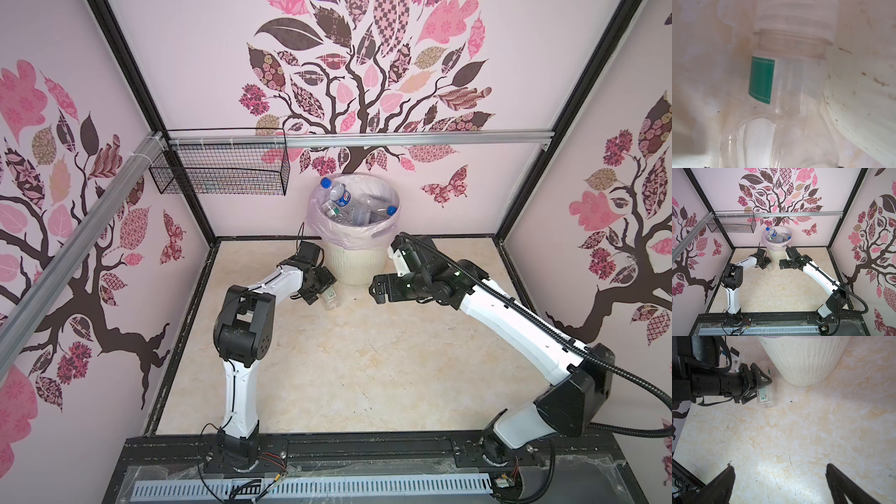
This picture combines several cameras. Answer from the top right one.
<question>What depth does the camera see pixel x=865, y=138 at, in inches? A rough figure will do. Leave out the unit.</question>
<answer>5</answer>
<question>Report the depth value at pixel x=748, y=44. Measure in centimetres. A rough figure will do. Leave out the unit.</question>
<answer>10</answer>
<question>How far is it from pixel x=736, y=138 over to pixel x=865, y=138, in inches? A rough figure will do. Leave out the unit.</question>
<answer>4</answer>
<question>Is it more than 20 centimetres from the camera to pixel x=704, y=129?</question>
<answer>No</answer>
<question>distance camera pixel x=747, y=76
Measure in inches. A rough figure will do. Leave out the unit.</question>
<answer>4</answer>
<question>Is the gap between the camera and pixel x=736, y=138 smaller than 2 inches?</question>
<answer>No</answer>
